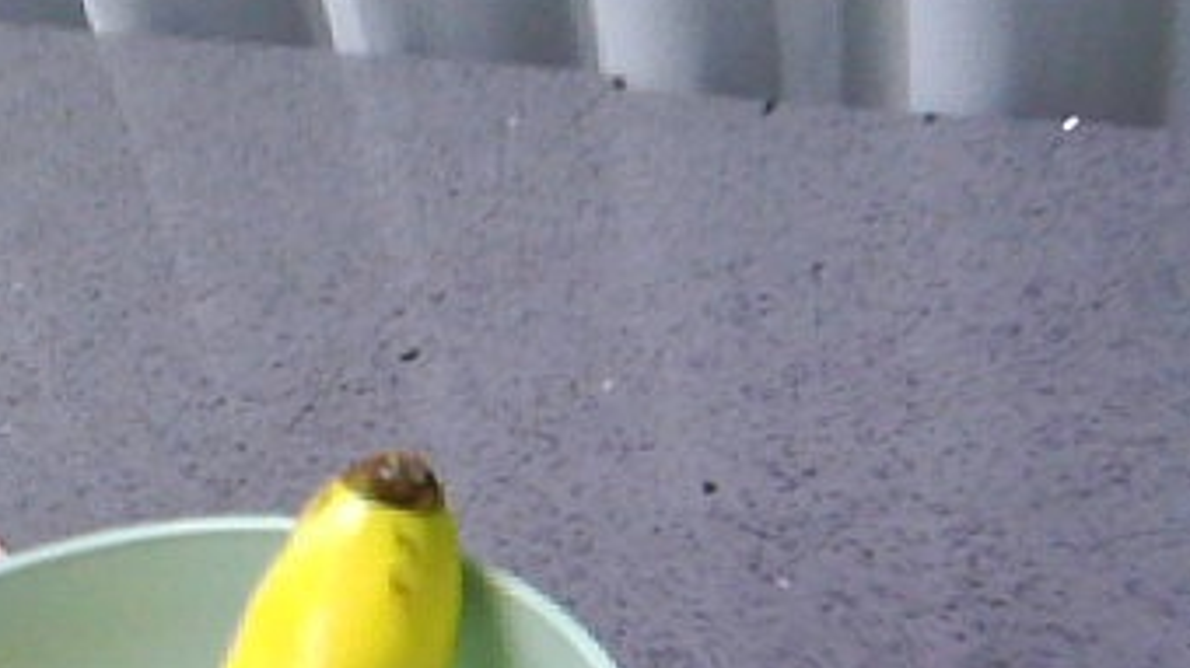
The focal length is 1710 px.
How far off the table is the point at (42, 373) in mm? 0
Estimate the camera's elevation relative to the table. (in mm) 297
